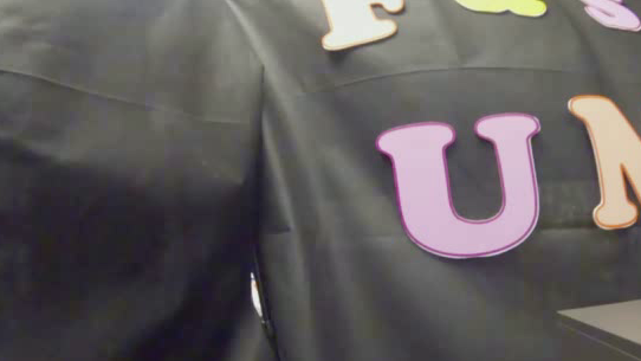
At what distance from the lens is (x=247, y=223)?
498 millimetres

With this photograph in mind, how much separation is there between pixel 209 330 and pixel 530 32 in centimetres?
64.5

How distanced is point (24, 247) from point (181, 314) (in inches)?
8.20

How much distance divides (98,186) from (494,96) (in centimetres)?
46.6

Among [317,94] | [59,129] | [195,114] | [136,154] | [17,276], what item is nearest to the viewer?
[17,276]

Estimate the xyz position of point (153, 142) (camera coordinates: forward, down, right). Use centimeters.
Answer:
(37.6, -5.4, -16.9)

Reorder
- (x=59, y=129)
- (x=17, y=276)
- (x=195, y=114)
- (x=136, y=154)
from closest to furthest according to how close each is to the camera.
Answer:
(x=17, y=276)
(x=59, y=129)
(x=136, y=154)
(x=195, y=114)

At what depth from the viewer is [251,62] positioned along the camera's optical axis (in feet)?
1.82

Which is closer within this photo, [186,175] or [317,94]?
[186,175]

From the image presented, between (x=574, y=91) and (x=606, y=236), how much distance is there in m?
0.23

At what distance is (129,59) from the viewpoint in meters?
0.36

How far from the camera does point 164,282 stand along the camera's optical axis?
0.38 metres

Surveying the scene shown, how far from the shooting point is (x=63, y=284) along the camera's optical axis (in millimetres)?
261

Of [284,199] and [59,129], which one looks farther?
[284,199]

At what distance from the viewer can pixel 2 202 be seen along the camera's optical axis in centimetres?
22.0

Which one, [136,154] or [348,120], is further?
[348,120]

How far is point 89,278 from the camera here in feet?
0.95

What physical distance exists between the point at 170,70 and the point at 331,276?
1.151ft

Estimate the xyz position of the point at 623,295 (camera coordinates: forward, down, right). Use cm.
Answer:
(35.6, 12.9, 38.0)

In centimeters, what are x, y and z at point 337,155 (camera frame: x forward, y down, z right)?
(50.3, -3.8, 2.2)

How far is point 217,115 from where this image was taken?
0.47 meters

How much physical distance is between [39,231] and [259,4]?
0.48 m

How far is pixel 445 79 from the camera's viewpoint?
0.49 meters
